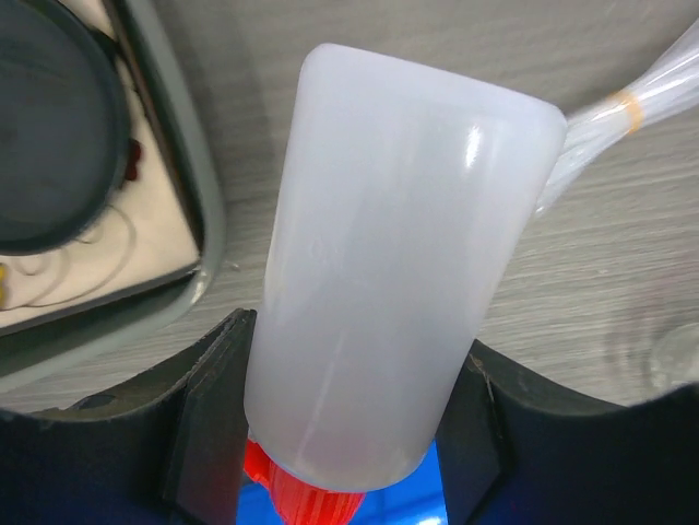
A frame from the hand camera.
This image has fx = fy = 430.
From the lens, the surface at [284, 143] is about 10 inches away.
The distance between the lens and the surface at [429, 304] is 4 inches.
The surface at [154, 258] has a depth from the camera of 10 inches.
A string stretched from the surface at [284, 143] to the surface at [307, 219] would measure 8 inches.
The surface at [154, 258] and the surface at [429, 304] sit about 9 inches from each other.
